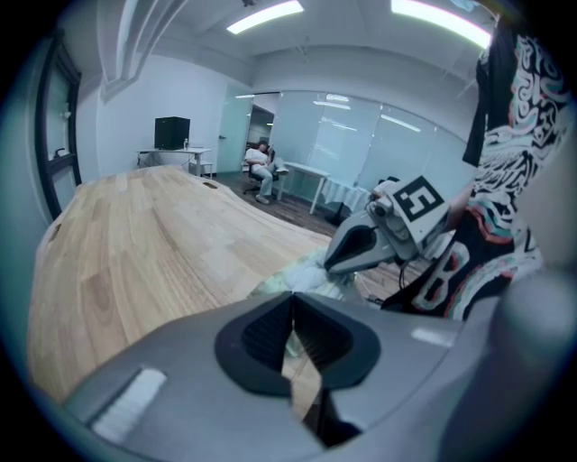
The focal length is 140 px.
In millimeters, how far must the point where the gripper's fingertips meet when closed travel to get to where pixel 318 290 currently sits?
85

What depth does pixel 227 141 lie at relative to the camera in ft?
10.022

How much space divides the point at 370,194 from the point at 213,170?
362.3 cm

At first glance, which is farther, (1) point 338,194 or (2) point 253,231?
(1) point 338,194

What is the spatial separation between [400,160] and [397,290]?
2258 millimetres

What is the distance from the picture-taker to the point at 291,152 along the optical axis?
9.747 ft

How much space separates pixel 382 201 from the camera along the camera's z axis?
0.169 m

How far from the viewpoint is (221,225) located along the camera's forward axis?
35.5 centimetres

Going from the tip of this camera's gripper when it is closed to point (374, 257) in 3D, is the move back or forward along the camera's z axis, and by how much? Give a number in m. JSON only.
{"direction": "forward", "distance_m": 0.060}

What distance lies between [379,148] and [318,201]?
1651 mm

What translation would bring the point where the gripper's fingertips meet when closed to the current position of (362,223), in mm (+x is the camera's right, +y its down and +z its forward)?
(110, -57, 93)

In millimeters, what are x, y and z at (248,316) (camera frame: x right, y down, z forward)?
(-23, 49, 64)

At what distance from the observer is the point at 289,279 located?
0.177m

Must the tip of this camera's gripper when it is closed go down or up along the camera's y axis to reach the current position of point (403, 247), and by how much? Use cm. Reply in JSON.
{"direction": "up", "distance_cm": 2.3}

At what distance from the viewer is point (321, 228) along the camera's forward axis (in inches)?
85.46

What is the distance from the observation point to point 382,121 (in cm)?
188.3

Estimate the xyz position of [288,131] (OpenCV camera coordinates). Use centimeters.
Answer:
(-2.3, -224.1, 283.0)

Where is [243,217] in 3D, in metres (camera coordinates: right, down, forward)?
(-0.147, -0.028, 0.419)

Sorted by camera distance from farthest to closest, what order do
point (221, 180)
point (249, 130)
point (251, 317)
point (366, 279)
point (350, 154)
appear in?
point (249, 130) → point (221, 180) → point (350, 154) → point (366, 279) → point (251, 317)

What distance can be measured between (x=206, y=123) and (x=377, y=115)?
360.1cm

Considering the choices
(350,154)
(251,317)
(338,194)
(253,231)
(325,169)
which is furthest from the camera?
(325,169)

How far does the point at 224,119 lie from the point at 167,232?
12.518ft

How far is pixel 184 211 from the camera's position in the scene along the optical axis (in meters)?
0.362

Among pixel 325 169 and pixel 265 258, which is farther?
pixel 325 169

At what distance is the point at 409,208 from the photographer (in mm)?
139

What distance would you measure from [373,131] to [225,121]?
3.378 meters
